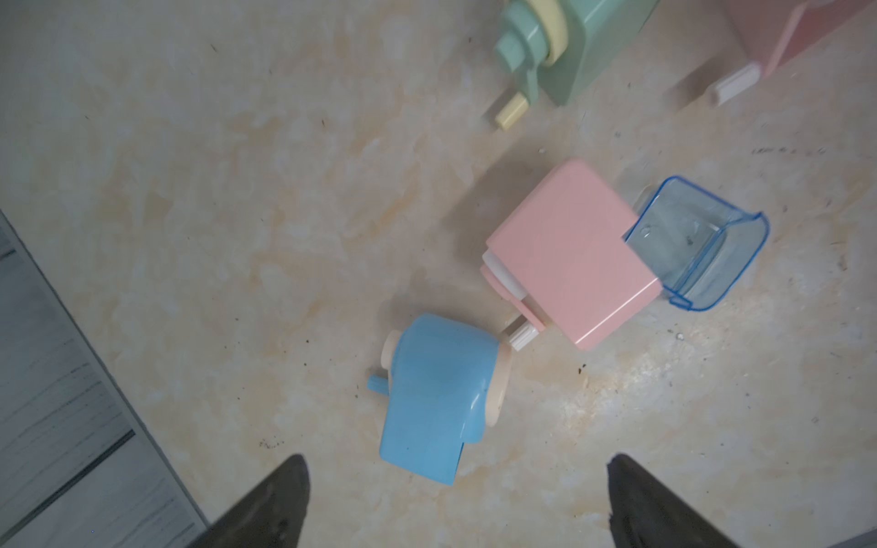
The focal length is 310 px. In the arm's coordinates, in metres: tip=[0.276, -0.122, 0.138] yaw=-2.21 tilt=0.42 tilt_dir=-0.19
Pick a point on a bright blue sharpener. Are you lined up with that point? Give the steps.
Bright blue sharpener: pixel (436, 393)
Going straight down, the gripper lands at: (477, 369)
Error right in the image ≈ -0.022 m
Error up in the image ≈ -0.012 m
Image right, in the arm's axes = (cos(yaw), sin(yaw)) = (cos(-2.21), sin(-2.21)) = (-0.597, -0.803)
Image up, in the arm's axes = (-sin(yaw), cos(yaw)) = (0.803, -0.597)
Move = error right · image right + error up · image up = -0.022 · (-0.597, -0.803) + (-0.012) · (0.803, -0.597) = (0.003, 0.025) m
New position = tip + move = (0.276, -0.122) + (0.003, 0.025) = (0.279, -0.097) m
Length of the move = √(0.003² + 0.025²) = 0.025 m
Lined up (within 0.02 m)? 0.025 ≥ 0.02, so no
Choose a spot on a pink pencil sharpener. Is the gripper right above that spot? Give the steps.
Pink pencil sharpener: pixel (569, 251)
Going straight down, the gripper lands at: (477, 369)
Error right in the image ≈ 0.045 m
Error up in the image ≈ 0.061 m
Image right, in the arm's axes = (cos(yaw), sin(yaw)) = (cos(-2.21), sin(-2.21)) = (-0.597, -0.803)
Image up, in the arm's axes = (-sin(yaw), cos(yaw)) = (0.803, -0.597)
Move = error right · image right + error up · image up = 0.045 · (-0.597, -0.803) + 0.061 · (0.803, -0.597) = (0.022, -0.073) m
New position = tip + move = (0.276, -0.122) + (0.022, -0.073) = (0.298, -0.195) m
Length of the move = √(0.022² + (-0.073)²) = 0.076 m
Lined up (within 0.02 m)? 0.076 ≥ 0.02, so no
